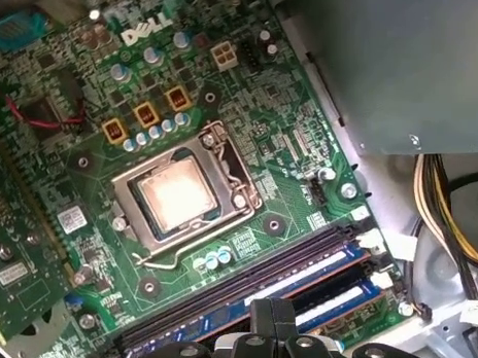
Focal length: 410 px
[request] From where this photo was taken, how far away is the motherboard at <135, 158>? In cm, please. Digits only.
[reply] 21.3
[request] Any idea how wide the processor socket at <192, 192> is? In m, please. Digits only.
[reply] 0.068
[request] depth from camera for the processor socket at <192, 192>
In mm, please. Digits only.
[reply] 210
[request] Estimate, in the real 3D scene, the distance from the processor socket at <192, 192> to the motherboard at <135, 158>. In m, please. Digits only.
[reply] 0.035
